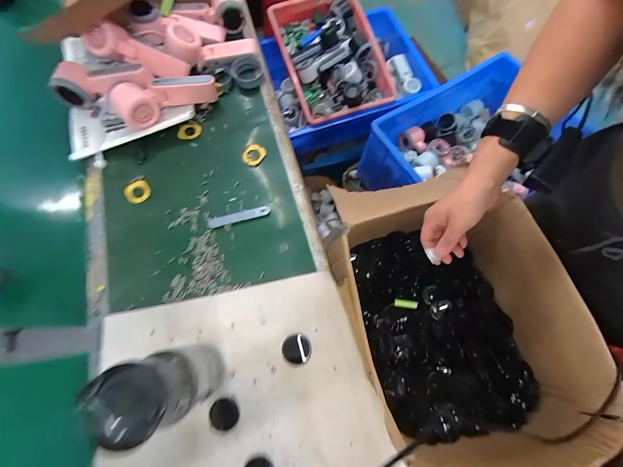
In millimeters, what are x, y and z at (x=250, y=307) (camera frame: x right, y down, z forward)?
(-86, 105, 385)

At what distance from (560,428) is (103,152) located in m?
0.84

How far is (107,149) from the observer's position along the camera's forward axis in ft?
1.50

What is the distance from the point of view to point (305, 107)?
2.946 ft

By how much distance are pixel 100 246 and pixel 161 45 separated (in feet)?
1.34

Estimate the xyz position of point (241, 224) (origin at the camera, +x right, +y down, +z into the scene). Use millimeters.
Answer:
(-110, -14, 428)

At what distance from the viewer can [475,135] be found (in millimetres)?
881

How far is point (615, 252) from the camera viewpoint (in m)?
0.32

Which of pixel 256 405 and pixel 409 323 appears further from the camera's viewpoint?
pixel 409 323

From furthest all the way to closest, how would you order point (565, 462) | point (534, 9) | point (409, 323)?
point (534, 9), point (409, 323), point (565, 462)

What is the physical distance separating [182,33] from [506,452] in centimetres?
82.9

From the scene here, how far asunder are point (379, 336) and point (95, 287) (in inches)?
20.21

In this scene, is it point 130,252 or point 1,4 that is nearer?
point 130,252

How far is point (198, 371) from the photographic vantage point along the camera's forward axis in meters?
0.28

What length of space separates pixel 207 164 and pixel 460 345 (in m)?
0.58

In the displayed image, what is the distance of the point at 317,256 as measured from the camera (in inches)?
16.18

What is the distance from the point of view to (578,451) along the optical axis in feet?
1.15

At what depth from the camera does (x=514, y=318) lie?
0.53 metres

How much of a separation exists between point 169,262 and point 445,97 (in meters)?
0.85

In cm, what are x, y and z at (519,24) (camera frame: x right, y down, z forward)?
(94.2, -94.6, 123.8)

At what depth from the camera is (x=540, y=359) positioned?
1.553 ft

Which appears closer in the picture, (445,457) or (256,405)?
(256,405)

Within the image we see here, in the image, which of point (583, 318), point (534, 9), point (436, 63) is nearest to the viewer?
point (583, 318)
